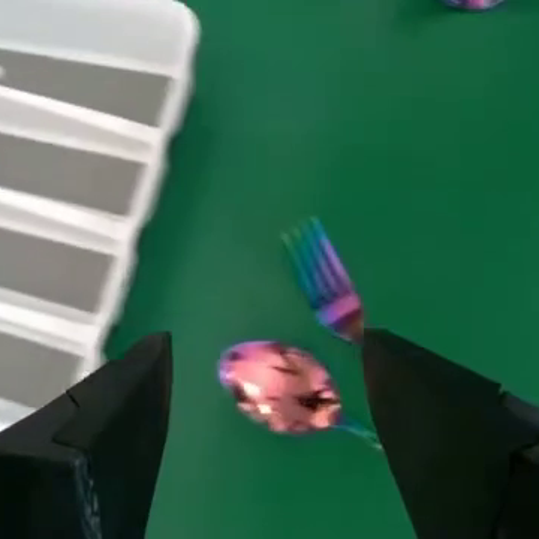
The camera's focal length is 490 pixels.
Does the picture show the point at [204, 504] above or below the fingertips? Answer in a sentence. In the picture, the point at [204, 504] is below the fingertips.
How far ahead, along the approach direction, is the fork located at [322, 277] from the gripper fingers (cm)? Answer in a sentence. The approach-axis offset between the TCP and the fork located at [322, 277] is 16.1 cm.
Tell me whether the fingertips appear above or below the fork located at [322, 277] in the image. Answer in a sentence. The fingertips appear below the fork located at [322, 277] in the image.
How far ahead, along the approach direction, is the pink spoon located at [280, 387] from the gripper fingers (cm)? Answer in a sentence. The approach-axis offset between the TCP and the pink spoon located at [280, 387] is 11.5 cm.
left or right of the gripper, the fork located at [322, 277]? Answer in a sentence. To line up with the fork located at [322, 277], the gripper must shift right.
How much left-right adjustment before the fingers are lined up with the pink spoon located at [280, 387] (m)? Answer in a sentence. The lateral offset of the pink spoon located at [280, 387] from the gripper fingertips is 0.018 m right.
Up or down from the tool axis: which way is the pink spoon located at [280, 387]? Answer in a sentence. For pointing at the pink spoon located at [280, 387], the required vertical shift in the gripper's own frame is down.
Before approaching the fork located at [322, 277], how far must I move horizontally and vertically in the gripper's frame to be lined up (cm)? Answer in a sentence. To line the gripper up with the fork located at [322, 277] in its own frame, it should move 4.5 cm right and 4.0 cm down.
